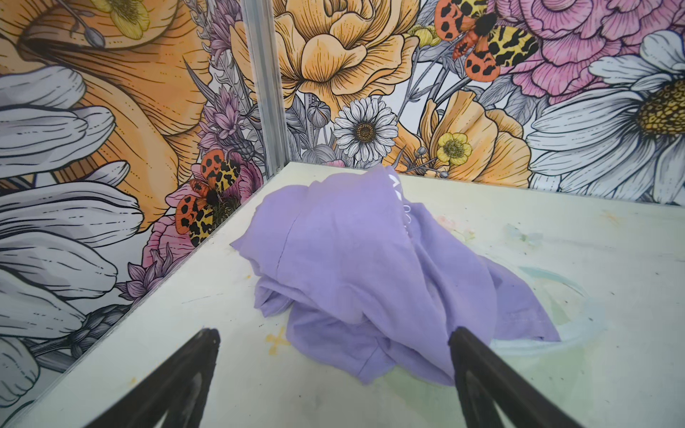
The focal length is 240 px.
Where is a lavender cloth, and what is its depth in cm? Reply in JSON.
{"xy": [350, 253], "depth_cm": 17.6}
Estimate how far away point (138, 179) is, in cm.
28.2
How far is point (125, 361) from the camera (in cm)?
20.1
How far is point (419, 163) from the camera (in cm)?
48.0
